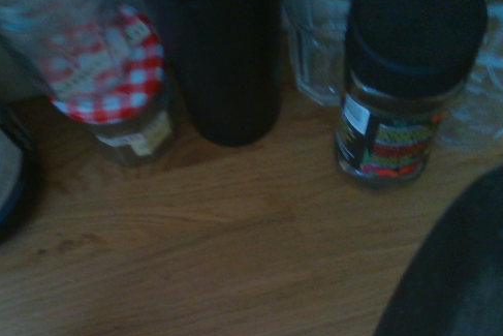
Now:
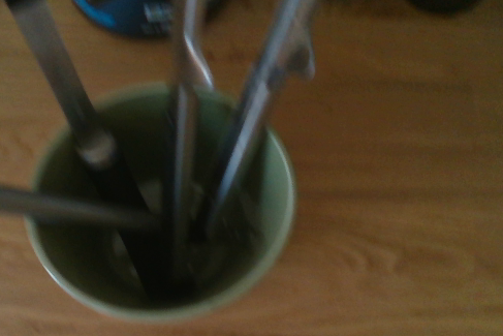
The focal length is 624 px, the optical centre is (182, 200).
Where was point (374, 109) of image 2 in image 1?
[209, 263]
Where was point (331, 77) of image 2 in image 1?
[162, 242]
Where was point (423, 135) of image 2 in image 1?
[262, 276]
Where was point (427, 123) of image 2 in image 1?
[262, 263]
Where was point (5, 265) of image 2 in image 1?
out of view
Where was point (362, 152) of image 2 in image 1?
[206, 310]
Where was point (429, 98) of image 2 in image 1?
[259, 238]
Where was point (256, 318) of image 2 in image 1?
out of view
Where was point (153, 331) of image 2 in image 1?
out of view
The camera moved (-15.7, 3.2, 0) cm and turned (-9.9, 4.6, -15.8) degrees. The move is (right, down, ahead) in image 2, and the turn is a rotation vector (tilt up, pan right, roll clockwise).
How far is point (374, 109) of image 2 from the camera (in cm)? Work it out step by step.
Match in image 1: (209, 263)
Lens distortion: small
Without the rotation = (209, 263) rotated by (9.9, -4.6, 15.8) degrees = (156, 154)
Parallax in x = 156 - 374 = -218 px
Pixels from centre = 156 - 182 = -26 px
Depth = (focal length * move right - pixels from centre * move ahead) / parallax = (624 * (-15.7) - (-26) * 0) / (-218) = (-9796.8 - 0) / (-218) = -9796.8 / (-218) = 44.9 cm
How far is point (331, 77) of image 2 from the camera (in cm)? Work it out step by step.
Match in image 1: (162, 242)
Lens distortion: small
Without the rotation = (162, 242) rotated by (9.9, -4.6, 15.8) degrees = (116, 121)
Parallax in x = 116 - 331 = -215 px
Pixels from centre = 116 - 182 = -66 px
Depth = (focal length * move right - pixels from centre * move ahead) / parallax = (624 * (-15.7) - (-66) * 0) / (-215) = (-9796.8 - 0) / (-215) = -9796.8 / (-215) = 45.6 cm
